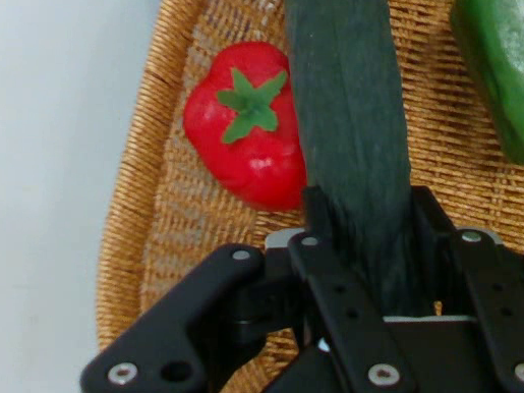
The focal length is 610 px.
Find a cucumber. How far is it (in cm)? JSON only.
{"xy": [346, 83], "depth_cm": 18.3}
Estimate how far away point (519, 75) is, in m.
0.221
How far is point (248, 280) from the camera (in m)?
0.138
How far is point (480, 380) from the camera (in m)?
0.101
